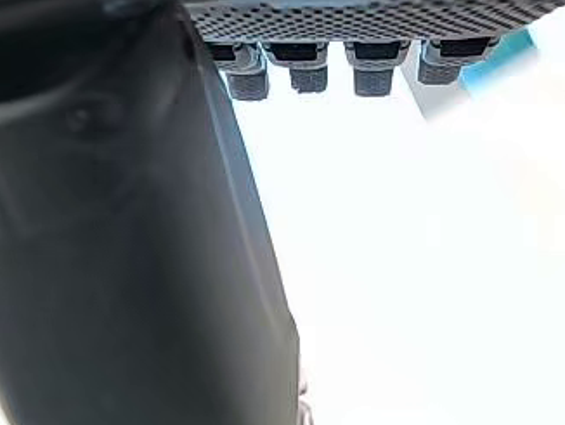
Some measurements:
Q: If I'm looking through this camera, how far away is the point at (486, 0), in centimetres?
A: 6.7 centimetres
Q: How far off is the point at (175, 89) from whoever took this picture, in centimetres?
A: 5.3 centimetres
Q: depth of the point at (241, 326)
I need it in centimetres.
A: 6.2 centimetres
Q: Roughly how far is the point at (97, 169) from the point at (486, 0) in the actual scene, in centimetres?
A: 5.3 centimetres
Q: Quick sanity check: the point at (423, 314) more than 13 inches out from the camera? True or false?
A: true
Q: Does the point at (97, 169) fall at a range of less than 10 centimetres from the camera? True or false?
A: true
